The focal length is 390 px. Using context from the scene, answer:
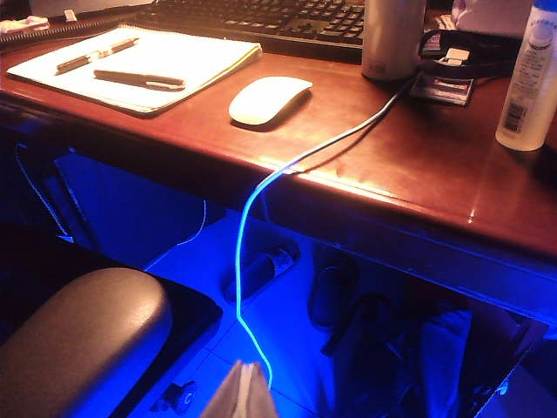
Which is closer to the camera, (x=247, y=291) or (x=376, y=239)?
(x=376, y=239)

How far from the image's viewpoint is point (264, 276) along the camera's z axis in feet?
3.770

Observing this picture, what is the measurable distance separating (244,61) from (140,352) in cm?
38.1

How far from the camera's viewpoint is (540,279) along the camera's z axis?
0.830ft

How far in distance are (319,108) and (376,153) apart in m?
0.105

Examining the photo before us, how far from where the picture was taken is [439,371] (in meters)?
0.625

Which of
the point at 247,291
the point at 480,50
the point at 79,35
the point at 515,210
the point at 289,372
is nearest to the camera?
the point at 515,210

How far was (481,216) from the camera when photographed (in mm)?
273

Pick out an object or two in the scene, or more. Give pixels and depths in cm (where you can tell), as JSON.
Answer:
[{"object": "notepad", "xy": [144, 57], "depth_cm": 54.3}, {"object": "keyboard", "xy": [262, 17], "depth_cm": 60.9}, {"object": "glowing cable", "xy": [238, 262]}, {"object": "white mouse", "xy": [271, 97], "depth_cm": 41.9}, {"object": "chair", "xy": [79, 334], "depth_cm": 29.2}, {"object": "glue", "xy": [526, 83], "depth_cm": 30.5}]

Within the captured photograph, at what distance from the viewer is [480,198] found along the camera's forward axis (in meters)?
0.288

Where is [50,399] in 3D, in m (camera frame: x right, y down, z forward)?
(-0.154, 0.124, 0.260)

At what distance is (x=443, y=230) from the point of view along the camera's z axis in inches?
10.73

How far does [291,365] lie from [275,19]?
2.511 ft

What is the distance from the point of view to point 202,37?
1.982ft

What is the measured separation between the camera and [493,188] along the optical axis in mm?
296

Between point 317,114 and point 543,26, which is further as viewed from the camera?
point 317,114

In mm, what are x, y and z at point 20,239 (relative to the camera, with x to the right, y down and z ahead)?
(-353, 40, 528)

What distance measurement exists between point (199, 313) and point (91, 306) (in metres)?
0.187
